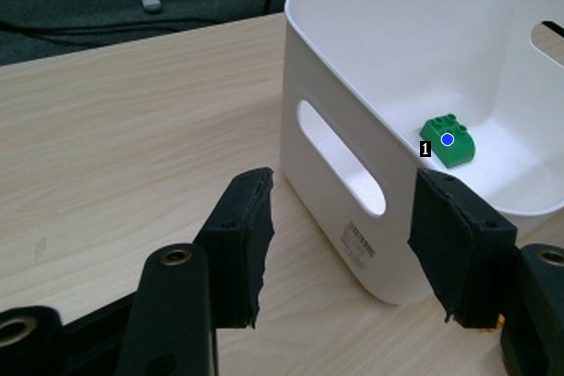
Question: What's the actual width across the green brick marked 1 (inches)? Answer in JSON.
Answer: {"value_in": 1.4}

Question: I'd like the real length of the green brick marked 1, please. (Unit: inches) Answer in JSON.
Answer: {"value_in": 2.2}

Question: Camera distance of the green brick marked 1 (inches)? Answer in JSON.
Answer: {"value_in": 13.2}

